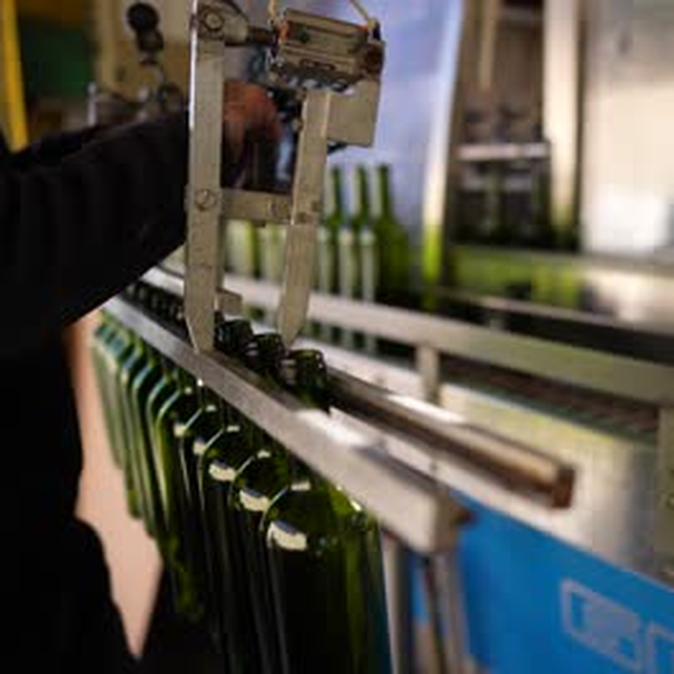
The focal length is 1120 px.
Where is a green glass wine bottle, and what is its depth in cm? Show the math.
Pixel: (174, 488)
Endpoints: (172, 371), (190, 619)
Span in pixels = sqrt((190 - 172)^2 + (619 - 371)^2) = 249 px
Physical span ≈ 25.0 cm
Distance = focal length * physical span / span in pixels = 1120 * 25.0 / 249 = 112.4 cm
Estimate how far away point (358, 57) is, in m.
0.889
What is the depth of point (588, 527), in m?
1.475
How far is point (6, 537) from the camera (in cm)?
112.1
